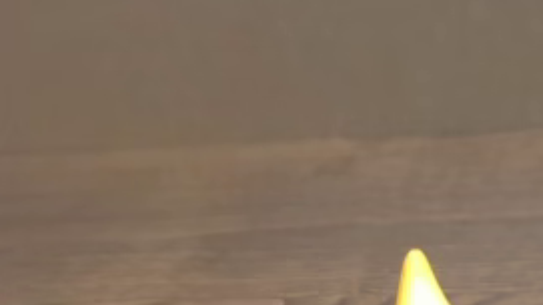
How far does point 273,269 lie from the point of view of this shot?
Approx. 0.436 meters.
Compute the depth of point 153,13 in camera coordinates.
Approx. 0.606 meters.
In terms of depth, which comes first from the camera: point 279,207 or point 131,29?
Point 279,207.
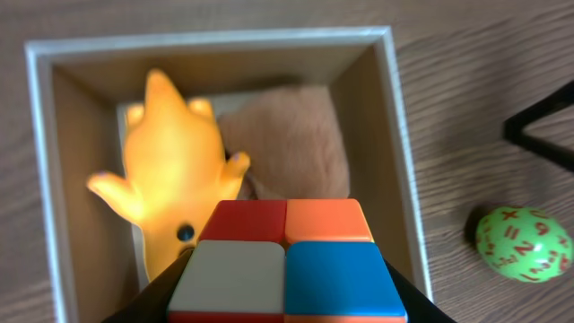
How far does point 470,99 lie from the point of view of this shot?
Approx. 0.299 meters.
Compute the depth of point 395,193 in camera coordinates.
Approx. 0.181 meters.
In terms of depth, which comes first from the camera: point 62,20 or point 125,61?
Point 125,61.
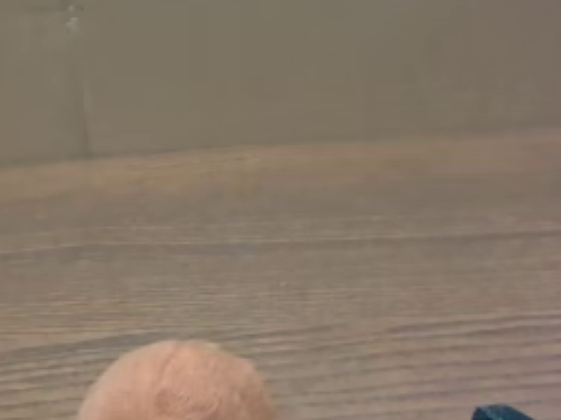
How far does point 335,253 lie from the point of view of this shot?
Approx. 0.477 meters.
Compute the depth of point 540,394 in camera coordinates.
Approx. 0.369 meters.
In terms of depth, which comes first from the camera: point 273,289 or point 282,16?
Point 273,289.
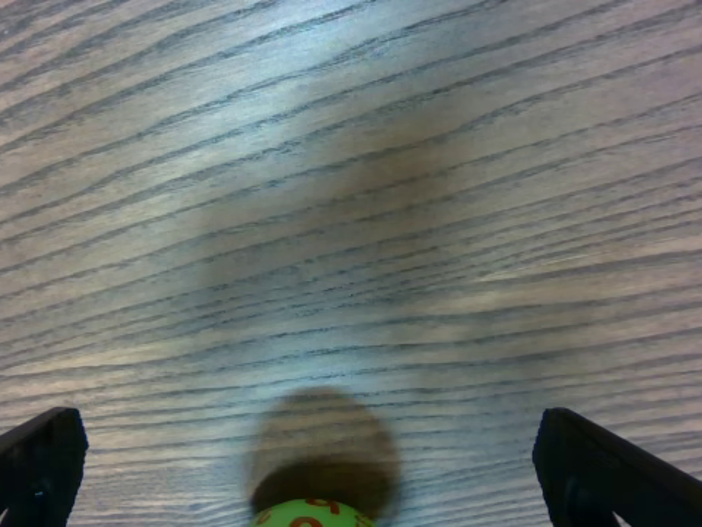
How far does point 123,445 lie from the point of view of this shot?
Approx. 0.175 meters.
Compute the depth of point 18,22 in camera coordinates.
Approx. 0.128 meters.
